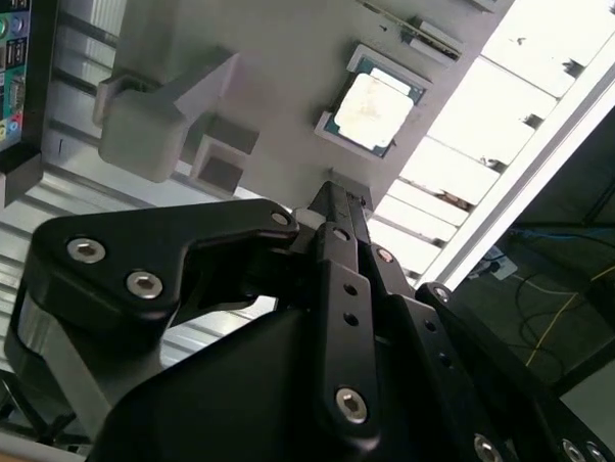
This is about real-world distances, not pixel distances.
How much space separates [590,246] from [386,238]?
1.22 metres

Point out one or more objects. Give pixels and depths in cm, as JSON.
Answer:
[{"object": "cpu", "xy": [372, 108], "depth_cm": 26.8}, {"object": "tray", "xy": [271, 55], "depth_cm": 26.7}]

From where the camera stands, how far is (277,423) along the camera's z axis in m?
0.07

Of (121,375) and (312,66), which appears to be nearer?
(121,375)

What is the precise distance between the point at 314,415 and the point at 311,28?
0.25 m

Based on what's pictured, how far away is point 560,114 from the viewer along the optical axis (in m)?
0.28

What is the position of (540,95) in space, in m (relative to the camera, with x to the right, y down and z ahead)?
(0.164, -0.095, 0.279)

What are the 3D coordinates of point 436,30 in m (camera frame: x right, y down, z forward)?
(0.076, -0.118, 0.234)

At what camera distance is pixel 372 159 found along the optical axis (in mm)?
303

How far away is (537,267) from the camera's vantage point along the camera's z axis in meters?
1.31

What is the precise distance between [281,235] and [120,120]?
0.281 ft

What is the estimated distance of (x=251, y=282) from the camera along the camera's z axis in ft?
0.37

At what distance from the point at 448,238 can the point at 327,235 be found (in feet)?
0.82

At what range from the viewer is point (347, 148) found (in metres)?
0.29

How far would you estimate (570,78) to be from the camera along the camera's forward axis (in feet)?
0.89

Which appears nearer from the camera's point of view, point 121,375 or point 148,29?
point 121,375

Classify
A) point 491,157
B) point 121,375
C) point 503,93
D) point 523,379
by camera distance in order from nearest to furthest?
point 121,375 → point 523,379 → point 503,93 → point 491,157

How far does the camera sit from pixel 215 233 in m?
0.10
